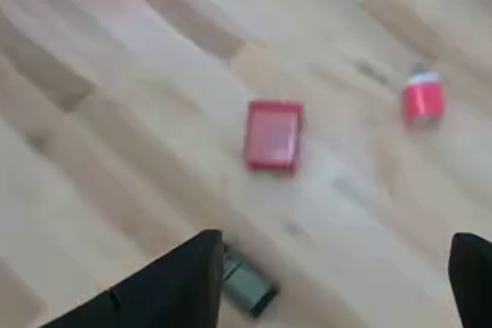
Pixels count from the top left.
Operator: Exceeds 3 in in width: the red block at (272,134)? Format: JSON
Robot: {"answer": false}
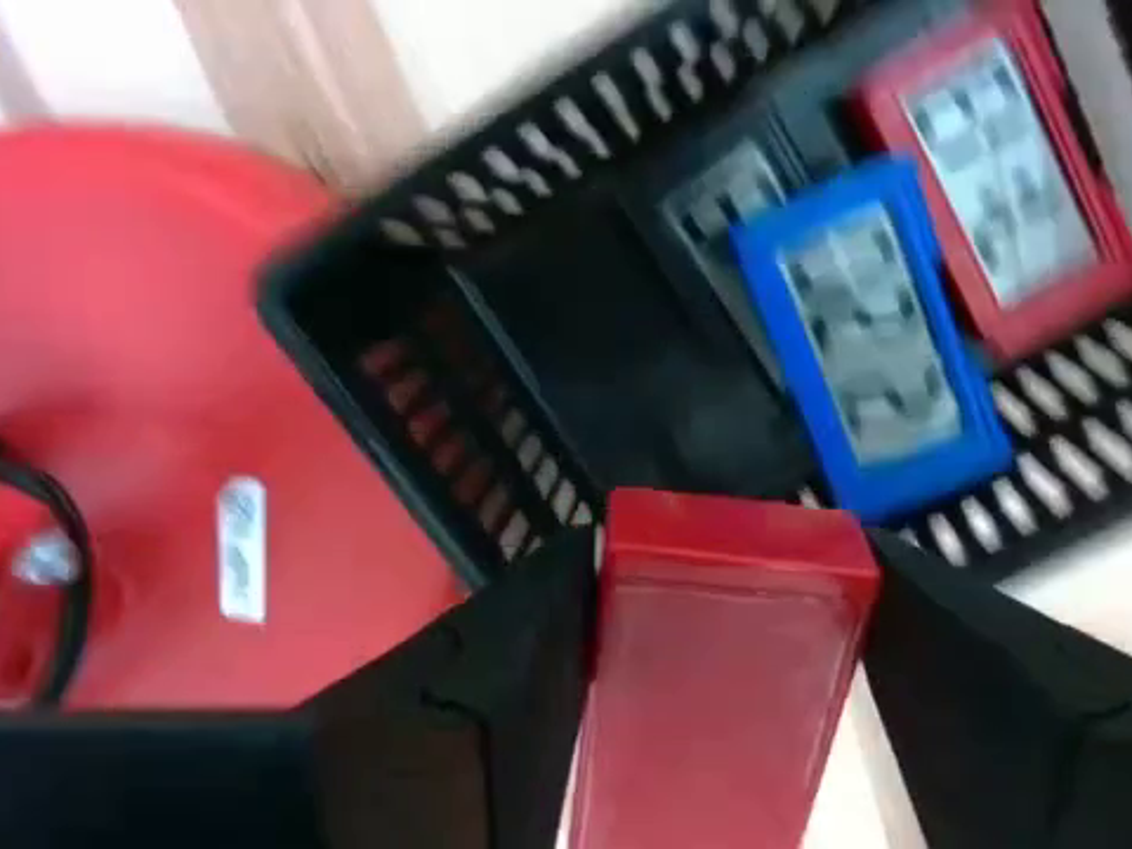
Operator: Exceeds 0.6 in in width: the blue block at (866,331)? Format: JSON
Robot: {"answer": true}
